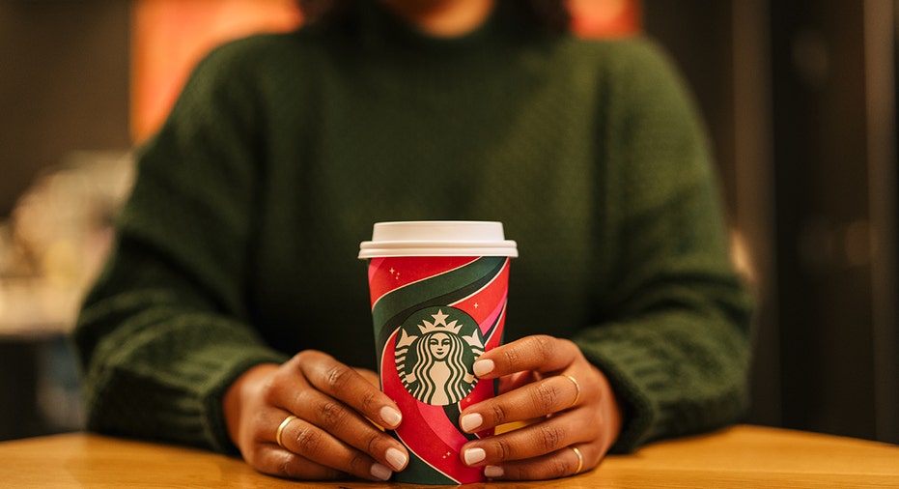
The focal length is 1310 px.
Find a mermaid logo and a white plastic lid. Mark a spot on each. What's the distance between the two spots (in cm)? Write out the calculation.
Mermaid logo: at (438, 355), depth ≈ 75.8 cm
White plastic lid: at (438, 240), depth ≈ 76.4 cm
Difference across the image ≈ 6.7 cm
Depth difference = 76.4 − 75.8 = 0.6 cm
Straight-line distance = √(difference across the image² + depth difference²) = √(6.7² + 0.6²) = 6.7 cm
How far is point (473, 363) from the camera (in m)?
0.764
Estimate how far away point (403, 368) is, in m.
0.764
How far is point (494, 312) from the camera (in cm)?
77.5
